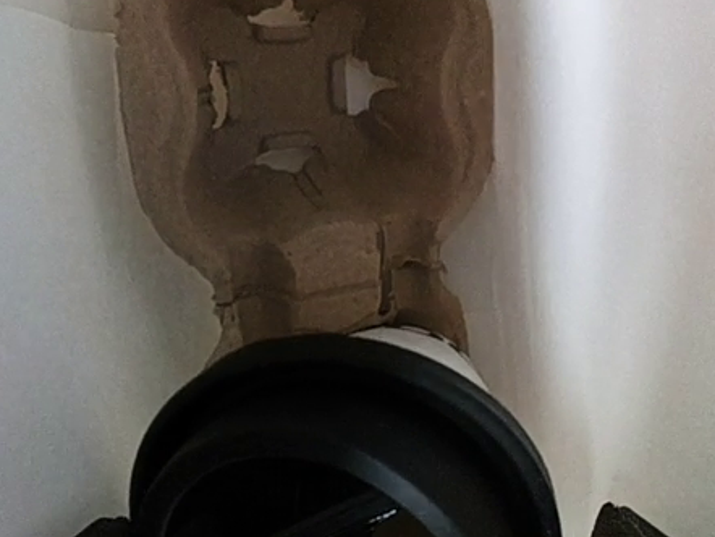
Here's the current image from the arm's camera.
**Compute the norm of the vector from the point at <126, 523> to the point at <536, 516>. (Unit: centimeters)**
Around 7.5 cm.

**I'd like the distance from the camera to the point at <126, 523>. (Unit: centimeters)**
Its depth is about 9.0 cm.

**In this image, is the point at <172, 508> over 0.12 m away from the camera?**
no

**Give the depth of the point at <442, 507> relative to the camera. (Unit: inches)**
I'd say 2.9 in.

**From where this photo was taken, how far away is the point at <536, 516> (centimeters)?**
It's 8.7 cm away.

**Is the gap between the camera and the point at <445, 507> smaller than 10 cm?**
yes

